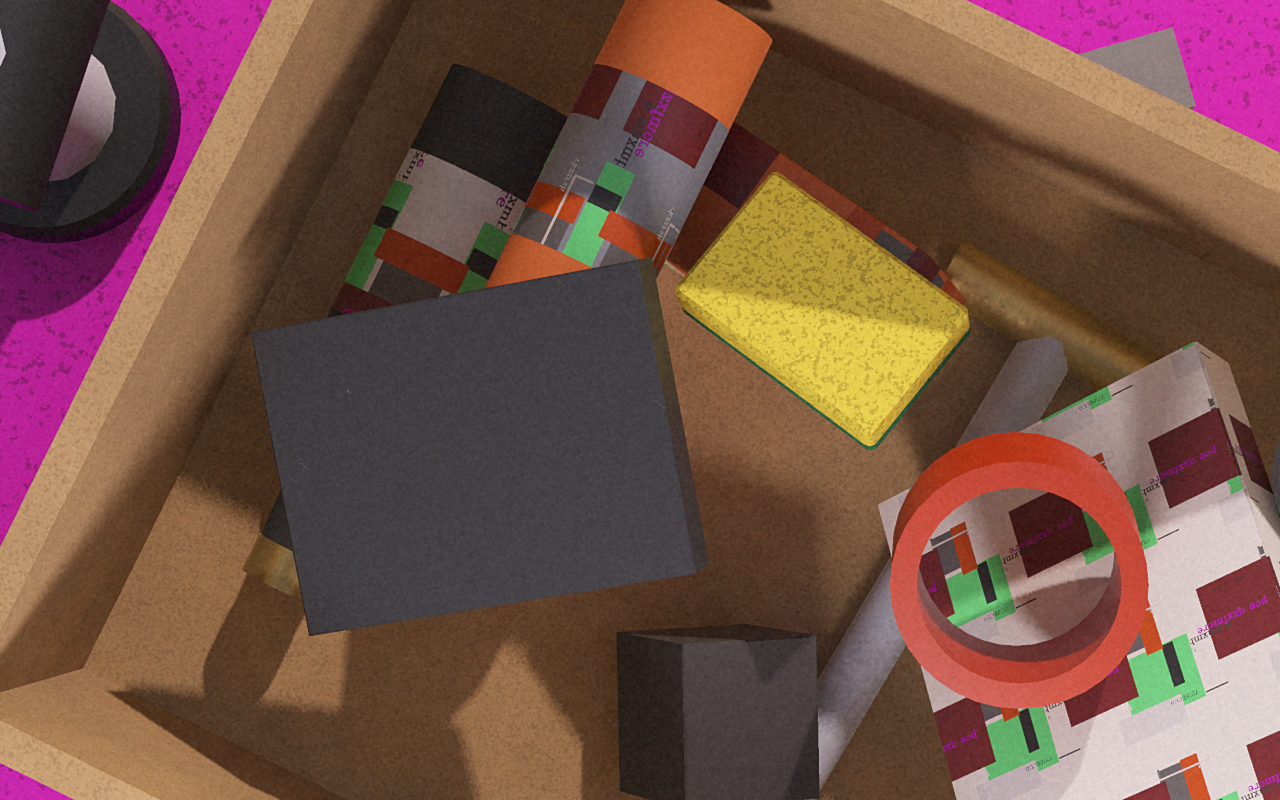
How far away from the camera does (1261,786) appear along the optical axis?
1088 millimetres

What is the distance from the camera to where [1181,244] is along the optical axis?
1.262 metres

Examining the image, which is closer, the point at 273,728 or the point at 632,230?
the point at 632,230

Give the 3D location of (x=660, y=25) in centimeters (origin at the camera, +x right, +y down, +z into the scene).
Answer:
(0.8, -14.6, 114.5)

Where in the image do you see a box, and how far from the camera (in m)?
[718, 713], 1.190 m

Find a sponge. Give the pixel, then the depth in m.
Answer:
[823, 310], 1.138 m

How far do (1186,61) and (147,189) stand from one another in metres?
0.454

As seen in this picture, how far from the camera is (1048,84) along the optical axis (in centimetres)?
106.6

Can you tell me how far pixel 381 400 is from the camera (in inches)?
44.07

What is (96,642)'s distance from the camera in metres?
1.272

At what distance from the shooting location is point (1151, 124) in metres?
1.059

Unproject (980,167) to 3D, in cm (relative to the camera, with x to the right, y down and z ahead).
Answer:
(14.8, -10.1, 127.7)

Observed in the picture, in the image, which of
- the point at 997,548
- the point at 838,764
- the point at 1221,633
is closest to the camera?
the point at 1221,633

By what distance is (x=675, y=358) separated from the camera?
1275 mm

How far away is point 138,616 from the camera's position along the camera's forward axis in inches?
50.10

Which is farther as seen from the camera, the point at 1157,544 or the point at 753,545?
the point at 753,545

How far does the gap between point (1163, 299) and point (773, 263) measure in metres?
0.217

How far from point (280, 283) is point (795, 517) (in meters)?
0.246

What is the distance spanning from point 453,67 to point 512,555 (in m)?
0.237
